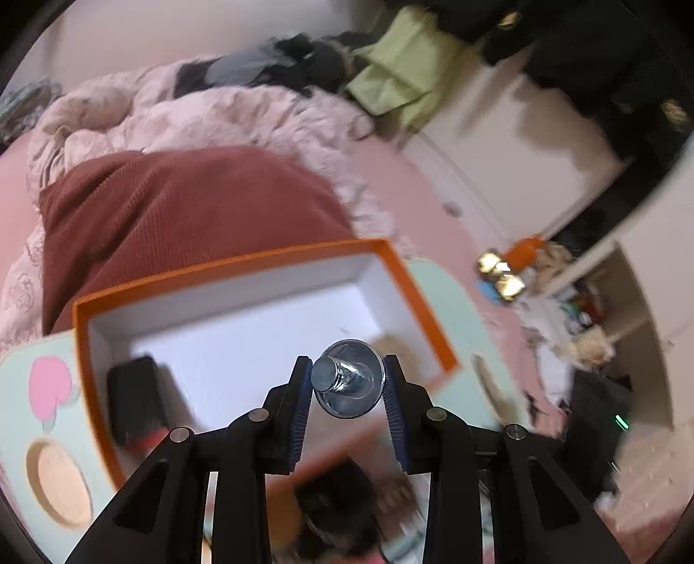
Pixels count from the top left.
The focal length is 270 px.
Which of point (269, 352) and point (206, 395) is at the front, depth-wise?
Point (206, 395).

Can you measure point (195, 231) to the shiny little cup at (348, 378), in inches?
6.3 inches.

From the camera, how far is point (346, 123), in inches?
27.2 inches.

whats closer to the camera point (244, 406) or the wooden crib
Not in view.

